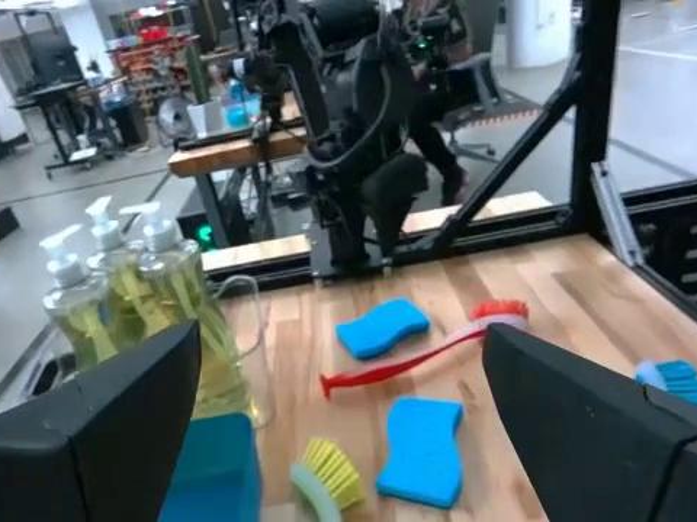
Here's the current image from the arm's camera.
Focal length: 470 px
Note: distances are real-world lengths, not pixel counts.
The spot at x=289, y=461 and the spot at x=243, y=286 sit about 35 centimetres from each other.
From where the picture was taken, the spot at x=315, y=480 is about 42 centimetres away.
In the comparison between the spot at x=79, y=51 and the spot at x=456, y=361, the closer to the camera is the spot at x=456, y=361.
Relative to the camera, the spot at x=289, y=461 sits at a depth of 48 centimetres.
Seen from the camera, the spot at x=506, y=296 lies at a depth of 67 centimetres.
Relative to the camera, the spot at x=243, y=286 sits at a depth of 77 centimetres.
